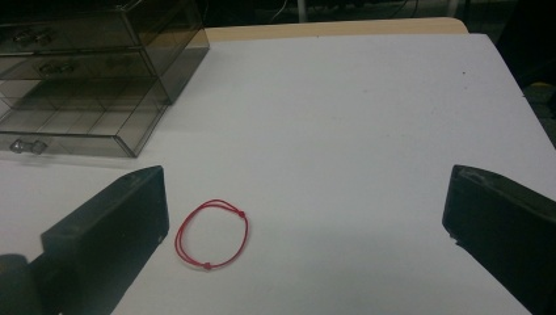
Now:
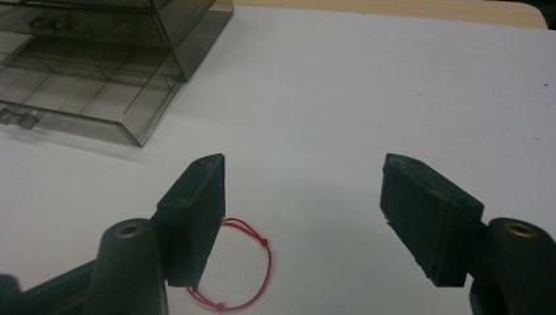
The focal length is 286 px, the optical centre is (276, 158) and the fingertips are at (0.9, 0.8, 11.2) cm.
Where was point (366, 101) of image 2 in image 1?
[322, 102]
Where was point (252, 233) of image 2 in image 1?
[231, 208]
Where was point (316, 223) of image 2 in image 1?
[284, 195]
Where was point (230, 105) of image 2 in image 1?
[209, 118]
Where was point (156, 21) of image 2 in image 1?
[143, 55]
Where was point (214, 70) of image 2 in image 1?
[195, 93]
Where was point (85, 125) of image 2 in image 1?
[87, 147]
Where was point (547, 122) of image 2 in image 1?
[466, 100]
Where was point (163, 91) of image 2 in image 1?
[152, 113]
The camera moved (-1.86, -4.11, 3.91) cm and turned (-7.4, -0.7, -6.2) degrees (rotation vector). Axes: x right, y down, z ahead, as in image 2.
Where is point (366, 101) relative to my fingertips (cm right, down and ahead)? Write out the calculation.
Match in image 1: (322, 102)
Lens distortion: small
Without the rotation = (322, 102) rotated by (7.4, 0.7, 6.2) degrees = (335, 68)
Disparity in y = 68 - 101 = -33 px
Pixels from centre = 68 - 158 = -90 px
Depth = (focal length · move down - pixels from centre · move ahead) / disparity = (286 · (-4.11) - (-90) · 3.91) / (-33) = (-1175.46 - (-351.9)) / (-33) = -823.56 / (-33) = 25.0 cm
Right of the camera = (x - centre x) · depth / focal length = (366 - 276) · 25.0 / 286 = 7.9 cm
Down from the camera = (y - centre y) · depth / focal length = (101 - 158) · 25.0 / 286 = -5.0 cm
Offset = (right, down, depth) - fingertips = (7.9, -5.0, 25.0) - (0.9, 0.8, 11.2) = (7.0, -5.8, 13.8) cm
Between the fingers? no
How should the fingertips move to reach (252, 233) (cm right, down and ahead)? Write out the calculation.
Match in image 1: (231, 208)
Lens distortion: small
Without the rotation = (231, 208) rotated by (7.4, 0.7, 6.2) degrees = (232, 166)
Disparity in y = 166 - 233 = -67 px
Pixels from centre = 166 - 158 = 8 px
Depth = (focal length · move down - pixels from centre · move ahead) / disparity = (286 · (-4.11) - 8 · 3.91) / (-67) = (-1175.46 - 31.28) / (-67) = -1206.74 / (-67) = 18.0 cm
Right of the camera = (x - centre x) · depth / focal length = (252 - 276) · 18.0 / 286 = -1.5 cm
Down from the camera = (y - centre y) · depth / focal length = (233 - 158) · 18.0 / 286 = 4.7 cm
Offset = (right, down, depth) - fingertips = (-1.5, 4.7, 18.0) - (0.9, 0.8, 11.2) = (-2.4, 3.9, 6.8) cm
Between the fingers? no
